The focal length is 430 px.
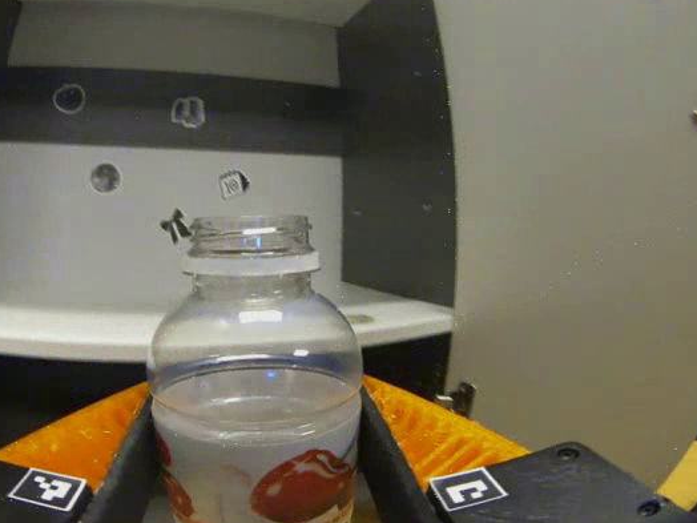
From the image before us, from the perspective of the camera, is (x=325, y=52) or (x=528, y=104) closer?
(x=528, y=104)

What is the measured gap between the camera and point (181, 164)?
18.56 inches

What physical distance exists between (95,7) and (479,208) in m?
0.528

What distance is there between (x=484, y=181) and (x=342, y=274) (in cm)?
30.1

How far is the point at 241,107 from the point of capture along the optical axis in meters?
0.491

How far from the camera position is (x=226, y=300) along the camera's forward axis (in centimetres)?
11.0

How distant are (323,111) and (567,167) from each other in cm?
38.1

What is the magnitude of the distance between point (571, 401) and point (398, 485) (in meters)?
0.217

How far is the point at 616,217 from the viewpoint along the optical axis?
222mm

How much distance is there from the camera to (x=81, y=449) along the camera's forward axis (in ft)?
0.297

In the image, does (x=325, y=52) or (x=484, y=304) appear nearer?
(x=484, y=304)

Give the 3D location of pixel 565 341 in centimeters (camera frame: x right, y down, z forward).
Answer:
(14.9, 6.6, 26.0)

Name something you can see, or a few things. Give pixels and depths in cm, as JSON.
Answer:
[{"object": "white cabinet shelf", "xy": [48, 325], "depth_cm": 25.6}]

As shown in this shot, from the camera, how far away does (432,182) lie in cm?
39.3

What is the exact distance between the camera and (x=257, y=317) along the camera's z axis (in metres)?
0.108

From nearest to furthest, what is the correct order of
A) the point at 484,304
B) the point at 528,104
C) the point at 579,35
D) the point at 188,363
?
the point at 188,363 → the point at 579,35 → the point at 528,104 → the point at 484,304

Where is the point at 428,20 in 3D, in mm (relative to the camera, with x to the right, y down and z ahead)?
(93, -262, 356)

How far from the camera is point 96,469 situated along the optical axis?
0.276 feet
